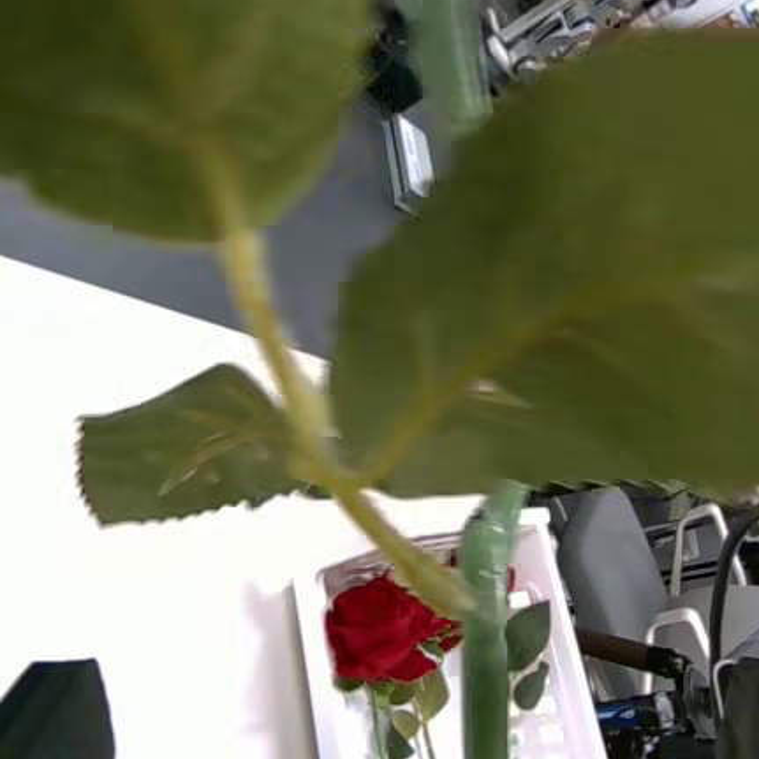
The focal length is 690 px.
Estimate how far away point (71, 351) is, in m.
0.480
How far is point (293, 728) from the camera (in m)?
0.513
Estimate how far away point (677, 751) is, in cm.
89.6
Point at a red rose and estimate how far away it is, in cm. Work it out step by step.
Location: (377, 629)
Endpoints: (386, 574), (391, 678)
Size in pixels = √((391 − 386)² + (678 − 574)²) = 104 px
Real size ≈ 7.9 cm
Distance = focal length × real size ÷ size in pixels = 690 × 7.9 ÷ 104 = 52.4 cm
